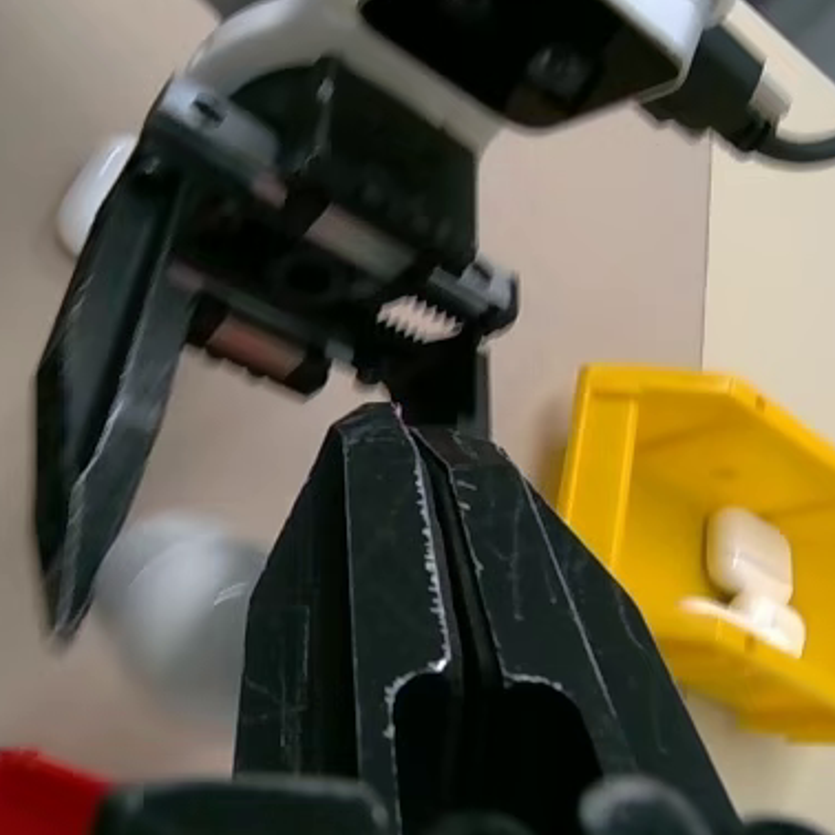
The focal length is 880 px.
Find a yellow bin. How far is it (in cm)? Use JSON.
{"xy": [672, 447], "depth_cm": 39.1}
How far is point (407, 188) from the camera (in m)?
0.147
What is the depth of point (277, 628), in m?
0.067
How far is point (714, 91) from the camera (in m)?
0.147
